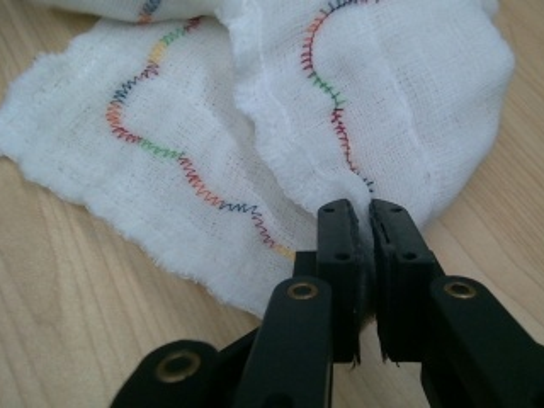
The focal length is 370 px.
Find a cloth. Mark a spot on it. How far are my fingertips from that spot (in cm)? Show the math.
Where the fingertips would meet: pixel (358, 225), depth ≈ 11.2 cm
Cloth: pixel (362, 80), depth ≈ 11.1 cm
Forward = object depth − fingertip depth = 11.1 − 11.2 = -0.1 cm
Right of the fingertips ≈ 0.1 cm
Down from the fingertips ≈ -4.4 cm
Total distance = √(forward² + right² + down²) = √((-0.1)² + 0.1² + (-4.4)²) = 4.4 cm
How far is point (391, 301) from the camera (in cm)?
7.3
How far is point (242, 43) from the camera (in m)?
0.117
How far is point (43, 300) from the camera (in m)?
0.102
